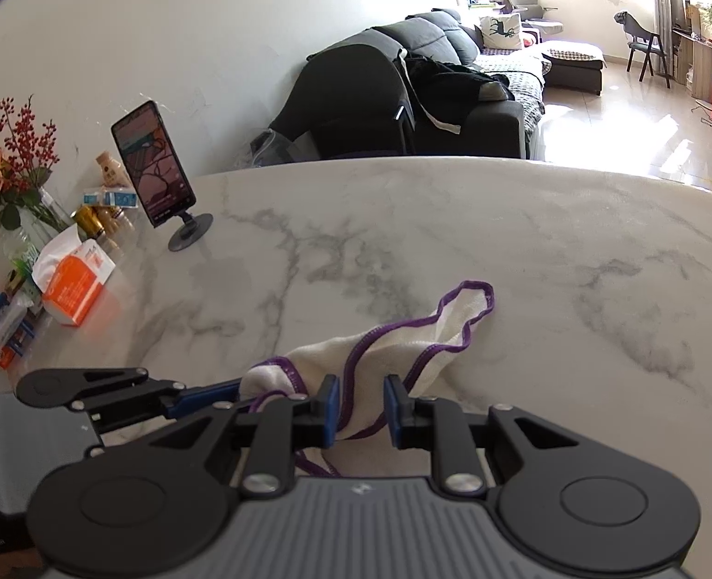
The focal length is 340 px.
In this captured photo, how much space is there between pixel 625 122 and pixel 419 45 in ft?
5.230

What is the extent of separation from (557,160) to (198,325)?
192.0cm

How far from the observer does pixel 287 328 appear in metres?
0.283

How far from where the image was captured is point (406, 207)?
13.66 inches

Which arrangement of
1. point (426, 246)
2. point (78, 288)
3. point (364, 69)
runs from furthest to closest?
point (364, 69) > point (78, 288) > point (426, 246)

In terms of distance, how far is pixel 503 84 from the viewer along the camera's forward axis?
1015 mm

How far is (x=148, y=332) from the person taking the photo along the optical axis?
13.52 inches

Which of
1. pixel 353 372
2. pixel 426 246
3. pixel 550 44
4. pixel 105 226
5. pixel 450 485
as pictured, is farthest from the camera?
pixel 550 44

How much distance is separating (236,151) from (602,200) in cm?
105.3

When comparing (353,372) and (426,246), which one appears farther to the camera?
(426,246)

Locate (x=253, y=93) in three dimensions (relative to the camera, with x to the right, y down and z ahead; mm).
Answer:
(-358, -678, 1019)

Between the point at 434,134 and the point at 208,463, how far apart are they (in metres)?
1.096

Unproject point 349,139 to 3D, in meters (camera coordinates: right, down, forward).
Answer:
(-0.026, -0.512, 1.101)

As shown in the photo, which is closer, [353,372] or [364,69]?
[353,372]

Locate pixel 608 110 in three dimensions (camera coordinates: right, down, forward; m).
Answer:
(1.914, -1.396, 1.839)

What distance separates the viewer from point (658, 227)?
0.225 m

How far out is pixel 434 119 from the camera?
38.06 inches

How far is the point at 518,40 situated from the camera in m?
2.038

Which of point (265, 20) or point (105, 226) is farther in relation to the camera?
point (265, 20)

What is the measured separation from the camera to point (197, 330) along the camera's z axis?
31.9 centimetres

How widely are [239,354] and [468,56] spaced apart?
8.219ft

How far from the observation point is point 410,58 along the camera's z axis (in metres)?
1.056

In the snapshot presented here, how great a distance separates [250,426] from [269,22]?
139.6cm
